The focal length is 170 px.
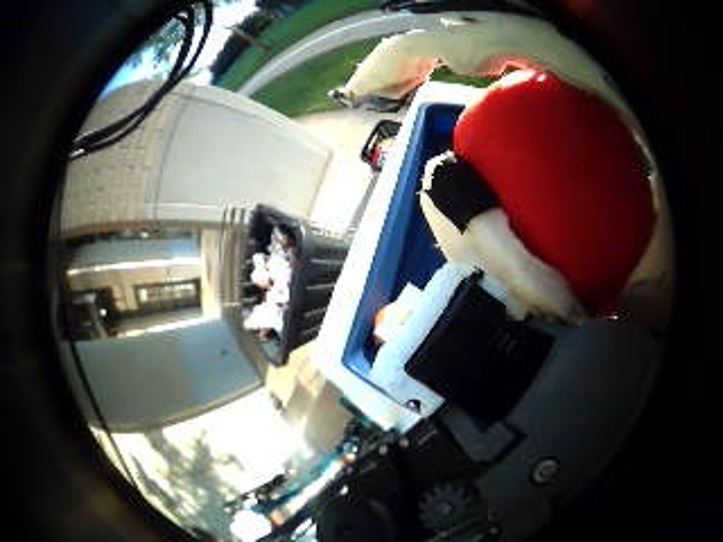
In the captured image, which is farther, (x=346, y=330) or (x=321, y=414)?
(x=321, y=414)

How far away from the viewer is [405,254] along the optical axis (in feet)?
0.815

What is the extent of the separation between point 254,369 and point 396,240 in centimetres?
367.2

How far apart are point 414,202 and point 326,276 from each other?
41.7cm

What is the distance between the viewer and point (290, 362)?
1.850 m

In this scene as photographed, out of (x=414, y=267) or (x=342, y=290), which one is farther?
(x=342, y=290)

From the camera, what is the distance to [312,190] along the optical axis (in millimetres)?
1366

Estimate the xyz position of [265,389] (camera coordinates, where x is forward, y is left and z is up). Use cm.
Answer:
(236.9, 167.7, -217.4)

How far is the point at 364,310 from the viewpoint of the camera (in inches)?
8.34

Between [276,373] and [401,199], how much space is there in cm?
281.7

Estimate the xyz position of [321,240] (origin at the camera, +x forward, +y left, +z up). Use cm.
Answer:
(51.4, 11.7, 8.2)

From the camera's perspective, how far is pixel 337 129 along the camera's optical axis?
132.6cm

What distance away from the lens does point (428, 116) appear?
16.2 cm

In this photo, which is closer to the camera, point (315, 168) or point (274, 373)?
point (315, 168)

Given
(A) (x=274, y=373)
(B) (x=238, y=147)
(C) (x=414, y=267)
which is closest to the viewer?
(C) (x=414, y=267)

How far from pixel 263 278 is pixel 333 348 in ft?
1.393

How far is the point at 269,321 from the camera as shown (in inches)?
22.67

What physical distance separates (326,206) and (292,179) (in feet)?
1.183

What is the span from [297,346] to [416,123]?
72.4cm

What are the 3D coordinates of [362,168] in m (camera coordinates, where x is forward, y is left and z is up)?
(1.204, -0.019, 0.761)

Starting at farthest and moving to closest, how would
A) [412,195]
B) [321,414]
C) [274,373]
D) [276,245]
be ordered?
[274,373]
[321,414]
[276,245]
[412,195]

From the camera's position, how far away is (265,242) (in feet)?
2.182

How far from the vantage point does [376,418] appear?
0.326 meters
